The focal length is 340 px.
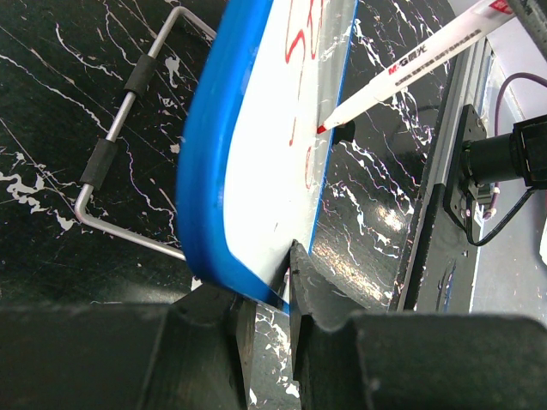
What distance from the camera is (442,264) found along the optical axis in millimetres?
407

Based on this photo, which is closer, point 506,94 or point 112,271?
point 112,271

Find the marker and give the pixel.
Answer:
[411, 59]

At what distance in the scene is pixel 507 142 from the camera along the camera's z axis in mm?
421

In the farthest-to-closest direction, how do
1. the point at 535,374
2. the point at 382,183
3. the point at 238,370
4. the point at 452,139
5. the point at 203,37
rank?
the point at 452,139, the point at 382,183, the point at 203,37, the point at 238,370, the point at 535,374

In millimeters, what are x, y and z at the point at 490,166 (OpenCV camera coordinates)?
(288, -51, 439)

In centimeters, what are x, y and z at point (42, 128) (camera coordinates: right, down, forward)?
(-11.8, -3.9, 17.1)

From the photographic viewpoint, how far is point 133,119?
200 millimetres

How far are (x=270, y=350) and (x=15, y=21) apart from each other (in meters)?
0.245

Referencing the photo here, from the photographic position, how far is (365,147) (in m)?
0.341

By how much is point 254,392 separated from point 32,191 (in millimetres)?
183

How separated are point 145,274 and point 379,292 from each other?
0.749ft

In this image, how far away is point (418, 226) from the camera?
396 millimetres

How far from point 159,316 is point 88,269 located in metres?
0.163

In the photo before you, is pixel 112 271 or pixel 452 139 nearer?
pixel 112 271

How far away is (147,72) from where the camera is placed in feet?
0.664

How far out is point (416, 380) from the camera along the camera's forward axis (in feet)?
0.098

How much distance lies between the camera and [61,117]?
17.7cm
